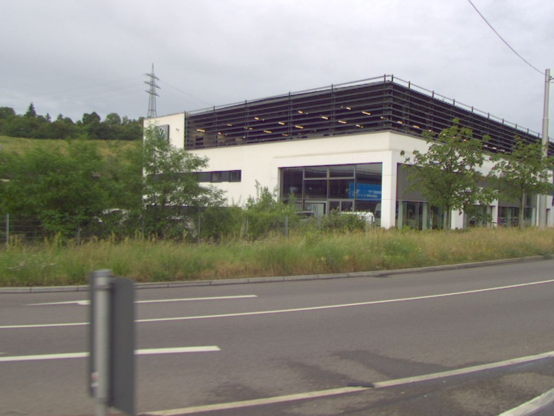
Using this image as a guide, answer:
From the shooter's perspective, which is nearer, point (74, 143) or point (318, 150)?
point (74, 143)

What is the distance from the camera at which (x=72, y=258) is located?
13.3 meters

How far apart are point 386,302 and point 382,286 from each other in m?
2.49

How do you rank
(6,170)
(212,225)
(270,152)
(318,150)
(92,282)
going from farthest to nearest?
(270,152) → (318,150) → (212,225) → (6,170) → (92,282)

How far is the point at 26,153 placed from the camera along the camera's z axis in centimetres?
2035

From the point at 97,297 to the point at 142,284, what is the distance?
2076 mm

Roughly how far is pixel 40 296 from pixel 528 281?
470 inches

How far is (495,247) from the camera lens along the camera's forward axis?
21533mm

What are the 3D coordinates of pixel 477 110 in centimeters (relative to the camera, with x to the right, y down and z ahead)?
(2101, -988, 5667)

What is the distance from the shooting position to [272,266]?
47.7 ft

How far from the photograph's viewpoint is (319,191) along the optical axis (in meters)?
63.6

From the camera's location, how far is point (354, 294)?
36.6 feet

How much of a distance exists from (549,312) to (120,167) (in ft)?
51.7

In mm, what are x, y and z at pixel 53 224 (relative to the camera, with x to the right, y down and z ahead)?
(-8070, 573, 18110)

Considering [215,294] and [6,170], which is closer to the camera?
[215,294]

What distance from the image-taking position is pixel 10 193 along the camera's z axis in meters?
19.9

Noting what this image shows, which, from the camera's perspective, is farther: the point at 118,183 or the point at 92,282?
the point at 118,183

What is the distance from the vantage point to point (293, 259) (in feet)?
48.9

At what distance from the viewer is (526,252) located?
22129 mm

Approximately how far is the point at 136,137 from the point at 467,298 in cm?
1436

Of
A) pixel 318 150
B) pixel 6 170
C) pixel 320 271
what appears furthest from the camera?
pixel 318 150

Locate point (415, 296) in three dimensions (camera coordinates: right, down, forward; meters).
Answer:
(2.86, 1.76, 11.02)

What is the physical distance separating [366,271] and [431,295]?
4.68 m
